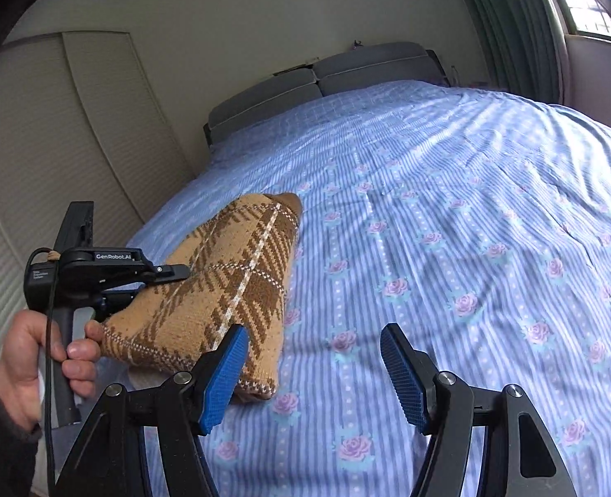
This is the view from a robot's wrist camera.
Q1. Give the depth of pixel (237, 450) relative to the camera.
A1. 14.6 centimeters

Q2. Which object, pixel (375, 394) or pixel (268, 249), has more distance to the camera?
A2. pixel (268, 249)

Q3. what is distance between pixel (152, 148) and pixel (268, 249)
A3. 211.6 centimeters

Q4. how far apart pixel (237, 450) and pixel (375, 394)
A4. 11.6 centimeters

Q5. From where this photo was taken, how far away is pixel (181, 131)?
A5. 202.1 centimeters

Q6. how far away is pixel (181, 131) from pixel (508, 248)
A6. 254.5 centimeters

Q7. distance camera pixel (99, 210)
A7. 117.4 centimeters

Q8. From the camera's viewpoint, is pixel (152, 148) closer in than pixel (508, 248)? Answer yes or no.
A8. no

